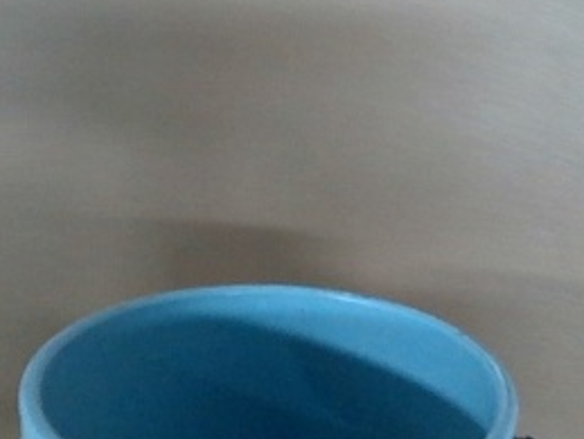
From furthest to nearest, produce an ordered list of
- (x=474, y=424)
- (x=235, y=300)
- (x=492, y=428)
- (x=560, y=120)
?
(x=560, y=120) → (x=235, y=300) → (x=474, y=424) → (x=492, y=428)

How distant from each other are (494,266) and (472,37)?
63 mm

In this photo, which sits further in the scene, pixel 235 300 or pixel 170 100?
pixel 170 100

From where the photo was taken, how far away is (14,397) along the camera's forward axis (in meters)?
0.262

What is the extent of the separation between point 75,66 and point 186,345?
103 millimetres

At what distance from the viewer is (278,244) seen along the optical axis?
245 millimetres

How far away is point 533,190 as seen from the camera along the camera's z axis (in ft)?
0.768

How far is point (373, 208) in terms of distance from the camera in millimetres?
240

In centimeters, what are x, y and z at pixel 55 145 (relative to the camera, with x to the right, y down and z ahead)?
(-6.6, -2.1, 24.7)

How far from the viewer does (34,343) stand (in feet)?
0.847

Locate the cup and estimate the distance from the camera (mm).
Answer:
(271, 381), 180 mm

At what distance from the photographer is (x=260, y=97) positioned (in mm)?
238

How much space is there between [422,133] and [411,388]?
0.087 m

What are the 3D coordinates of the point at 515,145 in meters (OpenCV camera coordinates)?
(0.060, -0.020, 0.233)

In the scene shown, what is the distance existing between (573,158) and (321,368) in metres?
0.099

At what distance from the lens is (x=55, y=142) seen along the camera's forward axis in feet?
0.809

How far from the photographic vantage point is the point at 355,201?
0.240 m

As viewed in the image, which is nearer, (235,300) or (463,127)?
(235,300)
